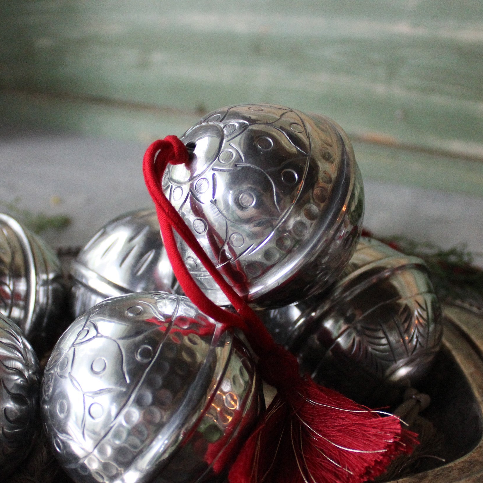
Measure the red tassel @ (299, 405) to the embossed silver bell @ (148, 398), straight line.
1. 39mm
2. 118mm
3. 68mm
3
